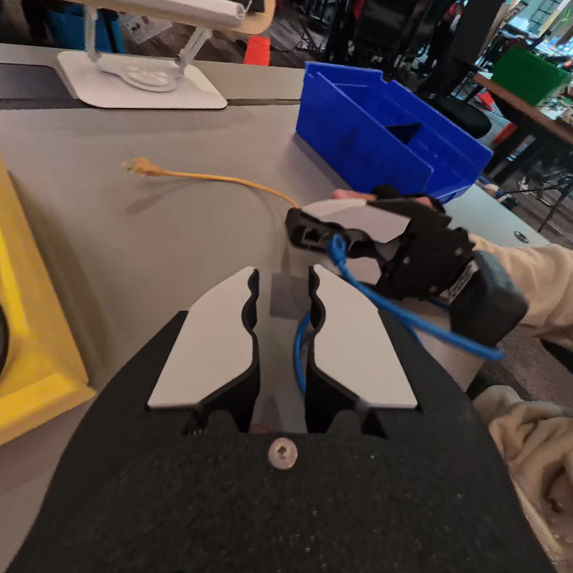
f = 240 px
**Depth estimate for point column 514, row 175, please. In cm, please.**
Around 269 cm.

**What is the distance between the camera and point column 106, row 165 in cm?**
Around 29 cm.

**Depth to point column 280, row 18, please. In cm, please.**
Around 349 cm.

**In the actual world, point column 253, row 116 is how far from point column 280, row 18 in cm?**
Around 469 cm.

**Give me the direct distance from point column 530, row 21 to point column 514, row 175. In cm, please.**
Around 343 cm.

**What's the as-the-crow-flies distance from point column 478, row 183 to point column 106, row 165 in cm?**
Around 163 cm.

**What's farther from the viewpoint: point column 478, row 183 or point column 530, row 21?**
Point column 530, row 21.

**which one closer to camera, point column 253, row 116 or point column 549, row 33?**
Point column 253, row 116.

